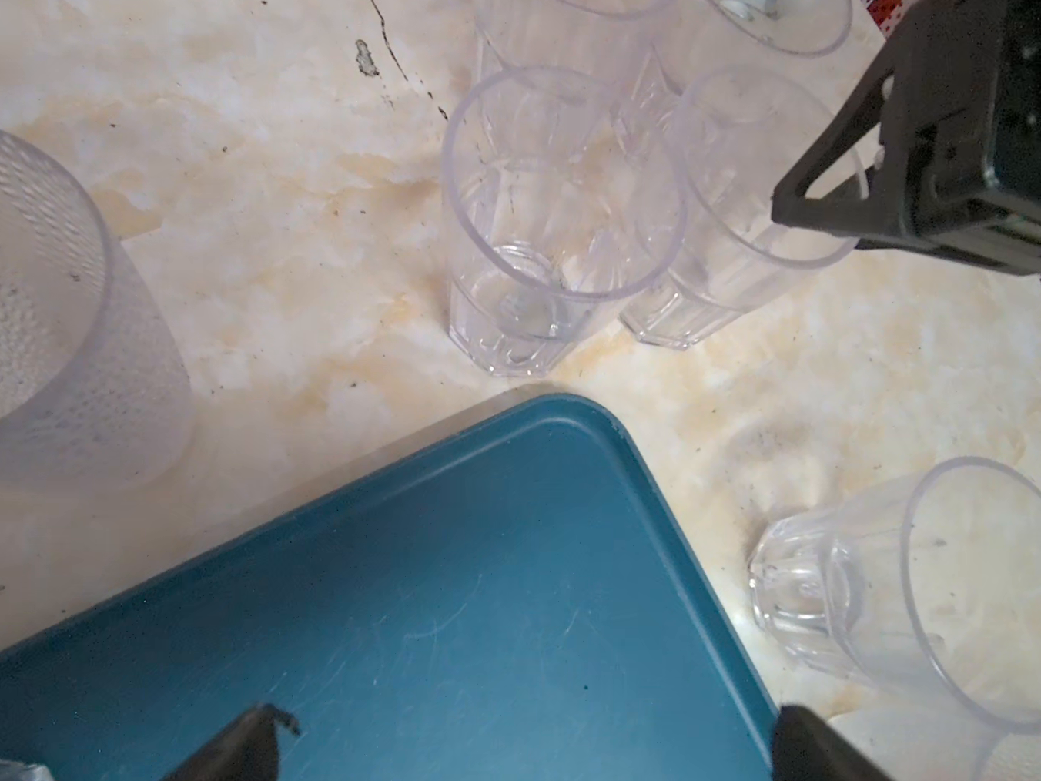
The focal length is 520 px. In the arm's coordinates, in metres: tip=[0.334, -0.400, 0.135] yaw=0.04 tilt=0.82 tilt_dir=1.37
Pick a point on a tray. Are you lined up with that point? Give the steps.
Tray: at (476, 615)
Spot straight below the gripper: (447, 676)
Error right in the image ~ 0.011 m
Error up in the image ~ 0.022 m
Image right, in the arm's axes = (cos(yaw), sin(yaw)) = (cos(0.04), sin(0.04)) = (0.999, 0.040)
Image up, in the arm's axes = (-sin(yaw), cos(yaw)) = (-0.040, 0.999)
Move = error right * image right + error up * image up = 0.011 * (0.999, 0.040) + 0.022 * (-0.040, 0.999) = (0.010, 0.022) m
New position = tip + move = (0.334, -0.400) + (0.010, 0.022) = (0.344, -0.378) m
Distance to move = sqrt(0.010**2 + 0.022**2) = 0.024 m
Lined up (within 0.02 m)? 0.024 >= 0.02, so no
